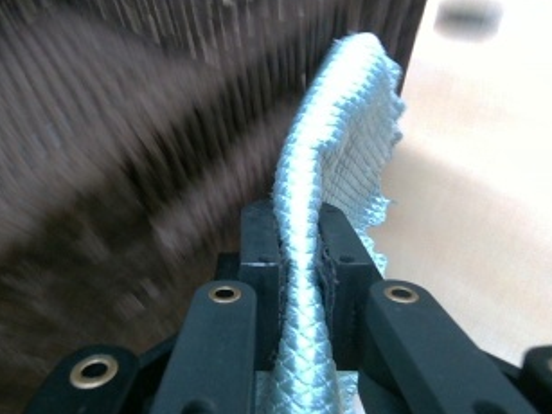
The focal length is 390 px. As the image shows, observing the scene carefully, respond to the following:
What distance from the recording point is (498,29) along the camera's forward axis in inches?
12.30

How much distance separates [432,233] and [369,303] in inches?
5.60

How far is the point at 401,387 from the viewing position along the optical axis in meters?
0.06

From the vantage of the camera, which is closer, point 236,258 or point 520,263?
point 236,258

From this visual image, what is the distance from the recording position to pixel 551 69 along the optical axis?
276mm

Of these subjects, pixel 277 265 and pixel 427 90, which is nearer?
pixel 277 265

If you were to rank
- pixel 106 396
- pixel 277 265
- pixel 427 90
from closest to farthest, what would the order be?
pixel 106 396, pixel 277 265, pixel 427 90

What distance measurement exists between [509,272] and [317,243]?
136 millimetres

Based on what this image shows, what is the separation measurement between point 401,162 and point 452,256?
6.4 centimetres

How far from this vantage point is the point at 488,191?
0.21 m

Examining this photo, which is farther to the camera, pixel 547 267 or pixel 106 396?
pixel 547 267

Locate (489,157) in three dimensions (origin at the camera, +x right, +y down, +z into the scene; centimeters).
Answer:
(12.2, -2.8, 23.0)

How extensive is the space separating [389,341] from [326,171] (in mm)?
62

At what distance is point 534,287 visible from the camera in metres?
0.18

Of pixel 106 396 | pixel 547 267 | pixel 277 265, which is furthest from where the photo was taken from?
pixel 547 267

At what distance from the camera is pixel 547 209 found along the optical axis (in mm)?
206

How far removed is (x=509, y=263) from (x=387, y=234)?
0.184 feet

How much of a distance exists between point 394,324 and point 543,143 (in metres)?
0.23

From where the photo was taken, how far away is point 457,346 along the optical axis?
0.06m

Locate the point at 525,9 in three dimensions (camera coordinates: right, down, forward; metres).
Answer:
(0.202, -0.160, 0.327)

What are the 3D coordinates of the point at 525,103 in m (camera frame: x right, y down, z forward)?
(0.159, -0.066, 0.256)

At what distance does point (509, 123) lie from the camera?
247mm

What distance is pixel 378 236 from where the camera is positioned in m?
0.20
